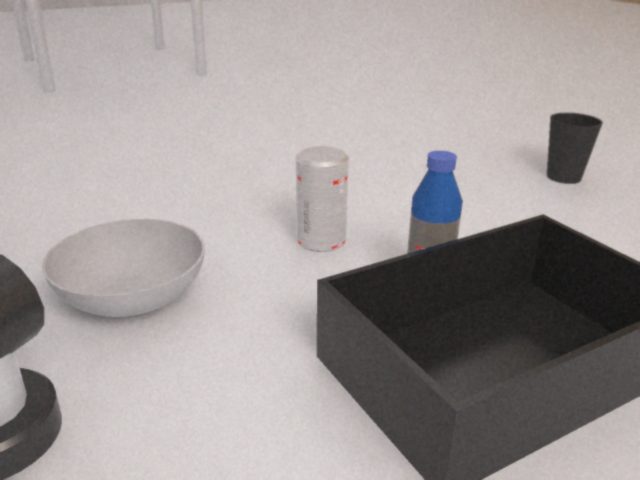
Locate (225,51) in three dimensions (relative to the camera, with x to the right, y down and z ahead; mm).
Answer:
(-293, -585, 1902)

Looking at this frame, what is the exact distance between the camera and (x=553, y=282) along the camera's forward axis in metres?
0.689

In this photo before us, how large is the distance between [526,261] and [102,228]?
19.52 inches

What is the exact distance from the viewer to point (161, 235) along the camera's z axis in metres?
0.740

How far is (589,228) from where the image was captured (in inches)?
33.63

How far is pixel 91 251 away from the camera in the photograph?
719 mm

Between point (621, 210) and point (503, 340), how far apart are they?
413 millimetres

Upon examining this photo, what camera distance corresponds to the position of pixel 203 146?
113.3 centimetres

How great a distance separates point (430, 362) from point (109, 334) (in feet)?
1.067

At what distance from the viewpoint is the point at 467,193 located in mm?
956

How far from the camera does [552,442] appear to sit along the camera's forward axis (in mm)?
506

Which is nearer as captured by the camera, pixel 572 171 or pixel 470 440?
pixel 470 440

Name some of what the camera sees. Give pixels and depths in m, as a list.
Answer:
- bowl (124,266): 0.730 m
- cup (570,145): 0.958 m

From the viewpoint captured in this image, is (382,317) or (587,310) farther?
(587,310)

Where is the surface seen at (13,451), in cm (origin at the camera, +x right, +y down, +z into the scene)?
(-22.9, 15.8, 45.8)

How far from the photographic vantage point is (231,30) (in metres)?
2.238

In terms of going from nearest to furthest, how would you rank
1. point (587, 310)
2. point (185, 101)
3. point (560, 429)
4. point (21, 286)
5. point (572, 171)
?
point (21, 286) → point (560, 429) → point (587, 310) → point (572, 171) → point (185, 101)

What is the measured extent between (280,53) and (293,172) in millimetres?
979
